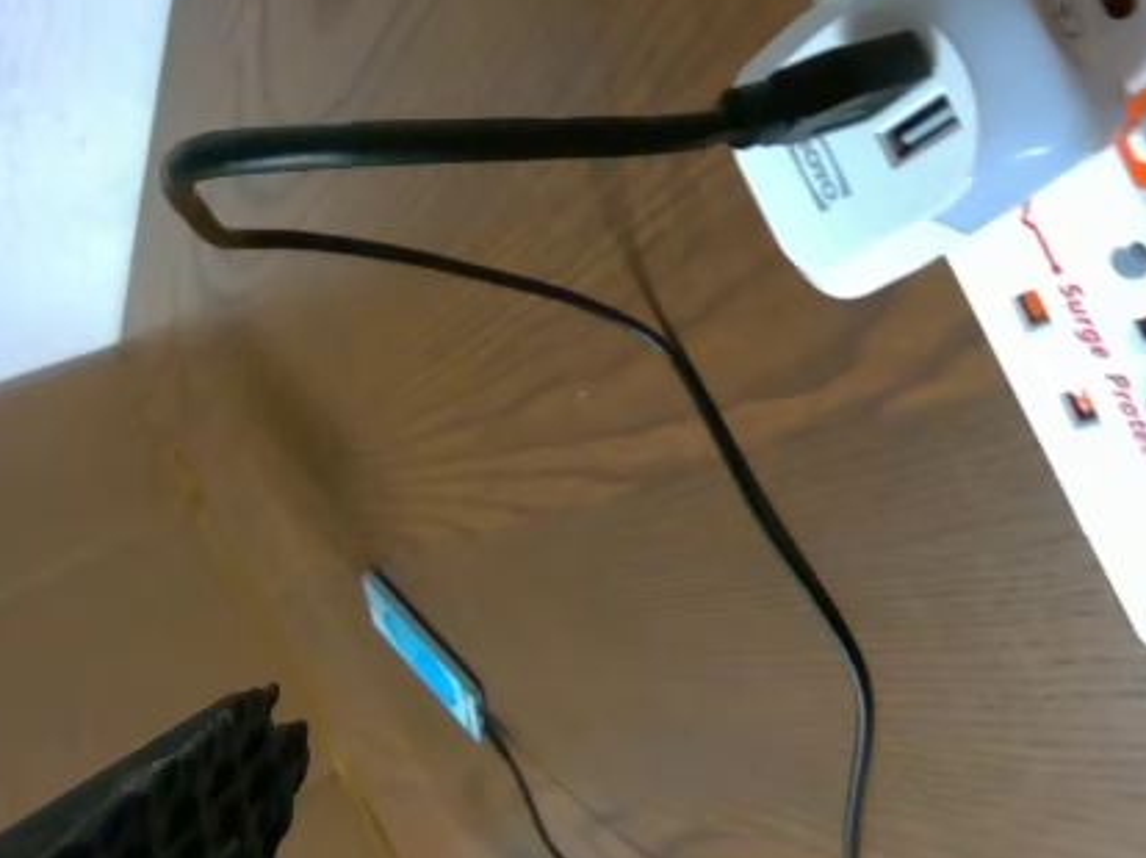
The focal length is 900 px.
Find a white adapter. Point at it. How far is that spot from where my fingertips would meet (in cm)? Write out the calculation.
Where the fingertips would meet: pixel (695, 735), depth ~ 9.5 cm
White adapter: pixel (876, 192), depth ~ 15.3 cm
Forward = object depth - fingertip depth = 15.3 - 9.5 = 5.8 cm
Right of the fingertips ~ 3.1 cm
Down from the fingertips ~ -7.1 cm
Total distance = sqrt(forward**2 + right**2 + down**2) = sqrt(5.8**2 + 3.1**2 + (-7.1)**2) = 9.7 cm
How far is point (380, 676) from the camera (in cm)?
79.0
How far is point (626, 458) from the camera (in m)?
0.357
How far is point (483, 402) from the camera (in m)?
0.427
